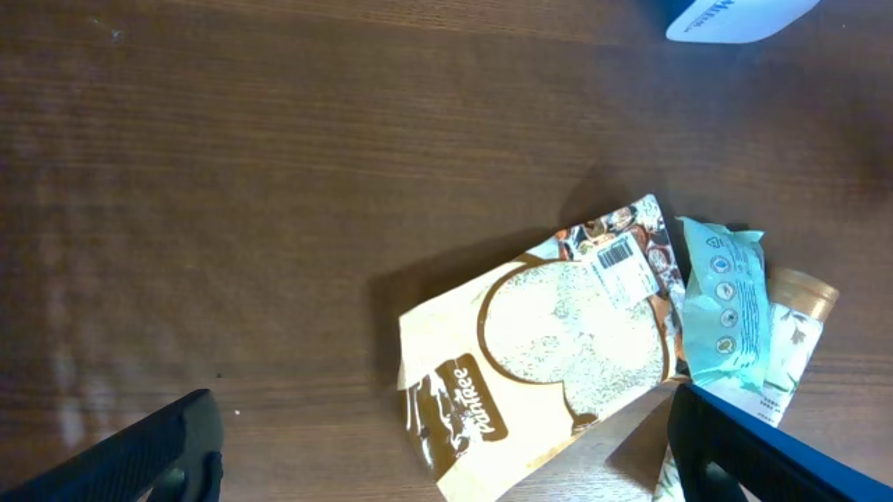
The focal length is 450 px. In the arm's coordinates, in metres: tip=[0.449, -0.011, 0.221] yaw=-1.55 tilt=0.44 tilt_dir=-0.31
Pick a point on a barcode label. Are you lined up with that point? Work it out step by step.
Barcode label: at (618, 251)
Going straight down, the gripper lands at: (396, 286)
Error right in the picture ≈ 0.161 m
Error up in the picture ≈ 0.027 m
Picture right, in the arm's axes = (cos(yaw), sin(yaw)) = (cos(-1.55), sin(-1.55)) = (0.021, -1.000)
Picture up, in the arm's axes = (-sin(yaw), cos(yaw)) = (1.000, 0.021)
Move = error right × picture right + error up × picture up = 0.161 × (0.021, -1.000) + 0.027 × (1.000, 0.021) = (0.030, -0.160) m
New position = tip + move = (0.449, -0.011) + (0.030, -0.160) = (0.479, -0.171) m
Length of the move = √(0.030² + (-0.160)²) = 0.163 m
Lined up (within 0.02 m)? 0.163 ≥ 0.02, so no
